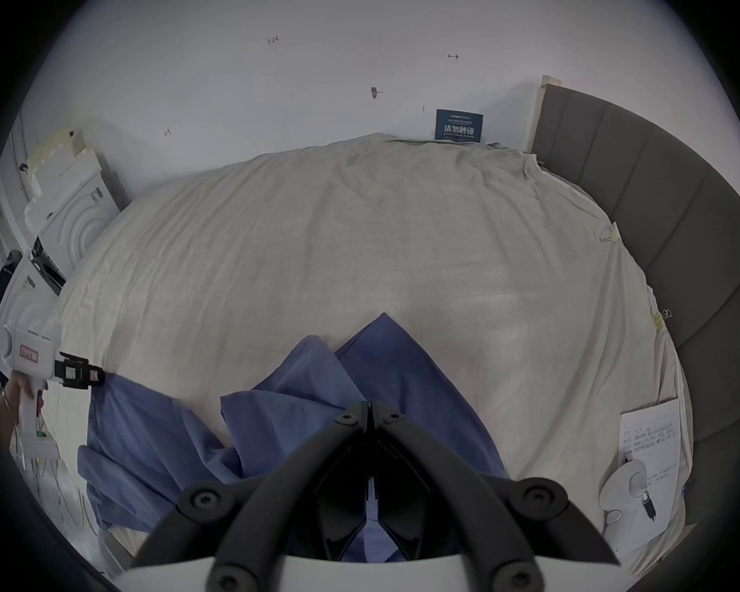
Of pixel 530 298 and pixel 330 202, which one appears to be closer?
pixel 530 298

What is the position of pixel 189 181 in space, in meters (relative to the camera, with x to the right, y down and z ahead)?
(-0.773, -0.493, 0.730)

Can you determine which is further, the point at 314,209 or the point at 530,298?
the point at 314,209

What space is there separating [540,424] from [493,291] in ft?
0.546

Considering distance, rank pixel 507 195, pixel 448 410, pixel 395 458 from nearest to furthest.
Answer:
1. pixel 395 458
2. pixel 448 410
3. pixel 507 195

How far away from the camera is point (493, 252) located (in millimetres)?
307

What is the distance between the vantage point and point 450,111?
0.646 m

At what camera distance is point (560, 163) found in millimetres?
454

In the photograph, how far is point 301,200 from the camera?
1.441ft

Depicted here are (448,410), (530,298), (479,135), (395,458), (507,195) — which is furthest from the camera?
(479,135)

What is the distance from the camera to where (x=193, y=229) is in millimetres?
436

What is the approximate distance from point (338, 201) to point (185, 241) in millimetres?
355

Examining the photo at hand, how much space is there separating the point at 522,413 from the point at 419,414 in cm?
10.6

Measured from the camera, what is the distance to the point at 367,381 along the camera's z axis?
0.211 m

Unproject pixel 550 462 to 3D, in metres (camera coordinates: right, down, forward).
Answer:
(0.175, 0.161, 0.142)

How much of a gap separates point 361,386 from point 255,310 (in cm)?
17.1

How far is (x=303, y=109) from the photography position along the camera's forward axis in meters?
0.674

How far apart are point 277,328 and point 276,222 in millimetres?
228

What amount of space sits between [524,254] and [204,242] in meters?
0.575

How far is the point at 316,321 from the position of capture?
264 mm

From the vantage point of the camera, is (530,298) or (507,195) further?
(507,195)

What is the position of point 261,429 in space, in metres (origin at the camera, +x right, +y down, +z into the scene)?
(-0.095, 0.115, 0.168)

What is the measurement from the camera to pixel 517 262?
0.290m
